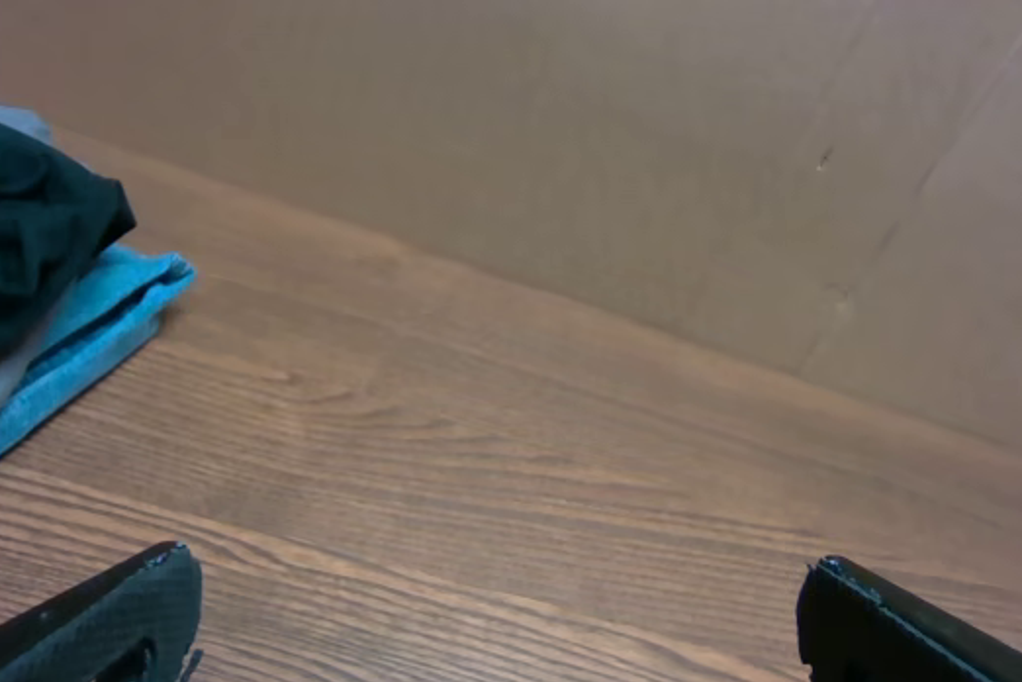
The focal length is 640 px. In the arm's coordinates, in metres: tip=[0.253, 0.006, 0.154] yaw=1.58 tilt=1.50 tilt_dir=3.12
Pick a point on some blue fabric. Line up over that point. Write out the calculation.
Blue fabric: at (104, 324)
Going straight down, the gripper lands: below the picture
Error right in the picture ≈ -0.166 m
Error up in the picture ≈ 0.220 m
Picture right, in the arm's axes = (cos(yaw), sin(yaw)) = (cos(1.58), sin(1.58)) = (-0.009, 1.000)
Picture up, in the arm's axes = (-sin(yaw), cos(yaw)) = (-1.000, -0.009)
Move = error right × picture right + error up × picture up = -0.166 × (-0.009, 1.000) + 0.220 × (-1.000, -0.009) = (-0.219, -0.168) m
Target = tip + move = (0.253, 0.006) + (-0.219, -0.168) = (0.034, -0.162) m
Distance to move = √((-0.219)² + (-0.168)²) = 0.276 m
Already lined up (within 0.02 m)? 0.276 ≥ 0.02, so no
